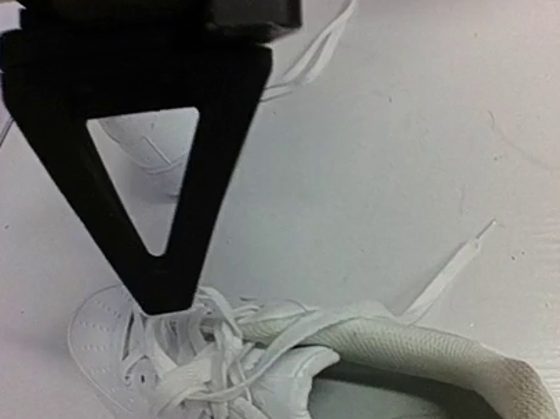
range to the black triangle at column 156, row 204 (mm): 362
